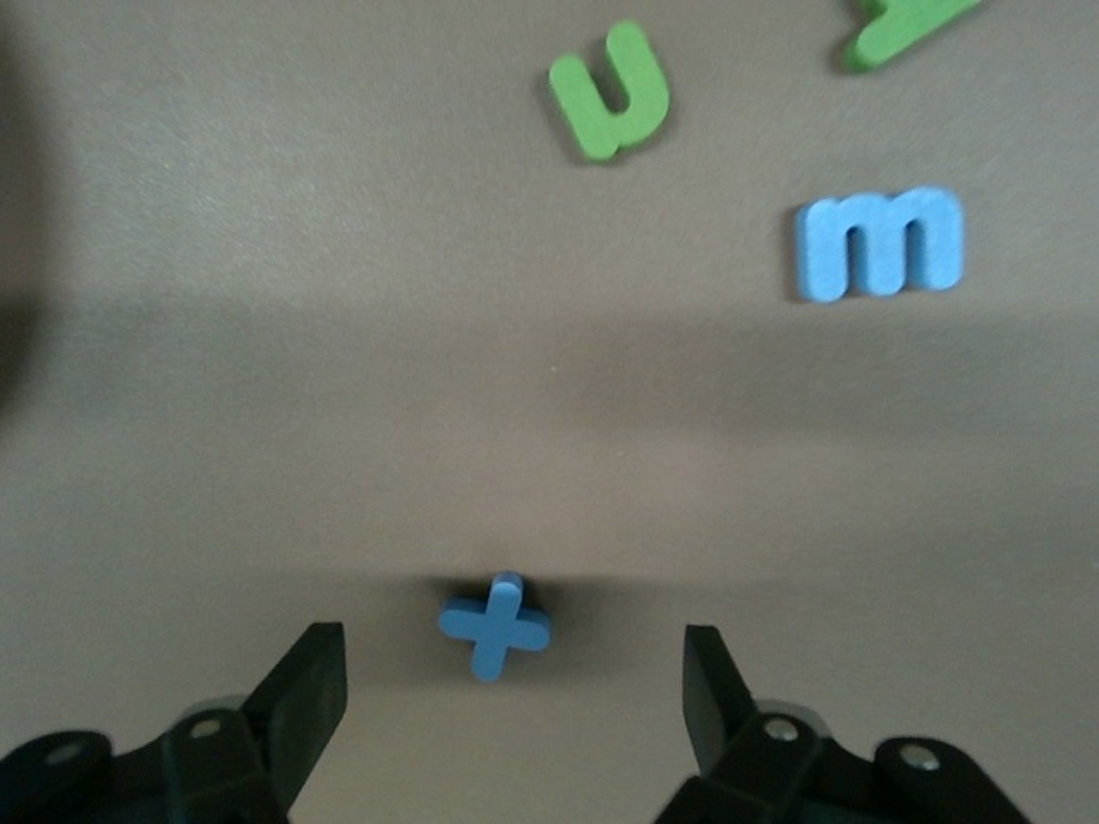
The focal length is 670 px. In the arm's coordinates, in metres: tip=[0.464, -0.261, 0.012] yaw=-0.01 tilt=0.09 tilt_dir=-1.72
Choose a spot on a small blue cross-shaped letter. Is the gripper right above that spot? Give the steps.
Small blue cross-shaped letter: at (498, 625)
Spot straight below the gripper: (516, 644)
Error right in the image ~ -0.004 m
Error up in the image ~ 0.006 m
Image right, in the arm's axes = (cos(yaw), sin(yaw)) = (cos(-0.01), sin(-0.01)) = (1.000, -0.010)
Image up, in the arm's axes = (-sin(yaw), cos(yaw)) = (0.010, 1.000)
Move = error right * image right + error up * image up = -0.004 * (1.000, -0.010) + 0.006 * (0.010, 1.000) = (-0.004, 0.006) m
New position = tip + move = (0.464, -0.261) + (-0.004, 0.006) = (0.460, -0.255) m
Length of the move = sqrt((-0.004)**2 + 0.006**2) = 0.007 m
Lined up (within 0.02 m)? 0.007 < 0.02, so yes
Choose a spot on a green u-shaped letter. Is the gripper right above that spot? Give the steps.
Green u-shaped letter: at (601, 129)
Spot straight below the gripper: (516, 644)
Error right in the image ~ 0.025 m
Error up in the image ~ 0.128 m
Image right, in the arm's axes = (cos(yaw), sin(yaw)) = (cos(-0.01), sin(-0.01)) = (1.000, -0.010)
Image up, in the arm's axes = (-sin(yaw), cos(yaw)) = (0.010, 1.000)
Move = error right * image right + error up * image up = 0.025 * (1.000, -0.010) + 0.128 * (0.010, 1.000) = (0.026, 0.128) m
New position = tip + move = (0.464, -0.261) + (0.026, 0.128) = (0.490, -0.133) m
Length of the move = sqrt(0.026**2 + 0.128**2) = 0.131 m
Lined up (within 0.02 m)? 0.131 >= 0.02, so no
